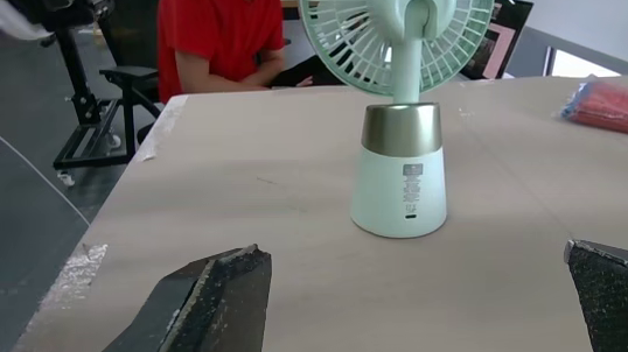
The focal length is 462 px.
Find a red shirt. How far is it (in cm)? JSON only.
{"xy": [229, 23], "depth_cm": 109.6}
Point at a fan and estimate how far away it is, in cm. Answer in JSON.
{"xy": [399, 76], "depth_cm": 32.3}
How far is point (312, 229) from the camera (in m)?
0.368
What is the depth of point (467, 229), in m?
0.368
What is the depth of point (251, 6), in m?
1.125
